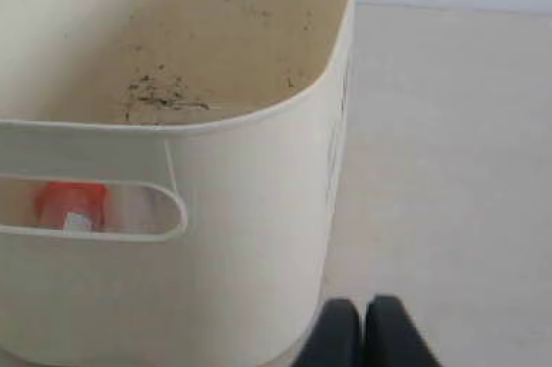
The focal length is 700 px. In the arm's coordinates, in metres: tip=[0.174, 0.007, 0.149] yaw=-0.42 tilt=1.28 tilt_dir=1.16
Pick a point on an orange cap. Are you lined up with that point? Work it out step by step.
Orange cap: at (67, 203)
Spot straight below the gripper: below the picture
Offset right in the picture ≈ -0.166 m
Offset up in the picture ≈ 0.225 m
Picture right, in the arm's axes = (cos(yaw), sin(yaw)) = (cos(-0.42), sin(-0.42)) = (0.913, -0.408)
Picture up, in the arm's axes = (-sin(yaw), cos(yaw)) = (0.408, 0.913)
Move = offset right × picture right + offset up × picture up = -0.166 × (0.913, -0.408) + 0.225 × (0.408, 0.913) = (-0.060, 0.273) m
Goal = tip + move = (0.174, 0.007) + (-0.060, 0.273) = (0.114, 0.280) m
Distance to move = √((-0.060)² + 0.273²) = 0.280 m
Lined up (within 0.02 m)? 0.280 ≥ 0.02, so no
